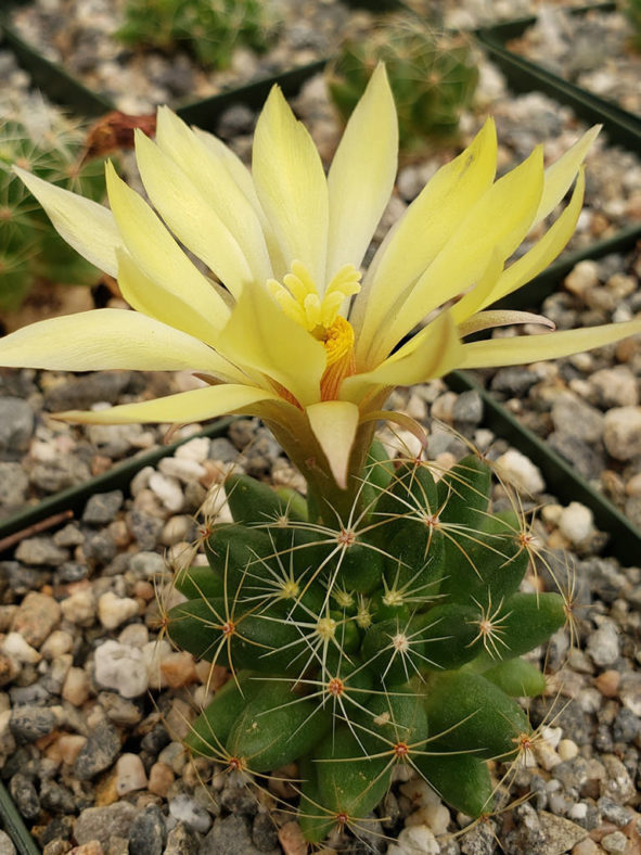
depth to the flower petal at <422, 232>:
14.0 centimeters
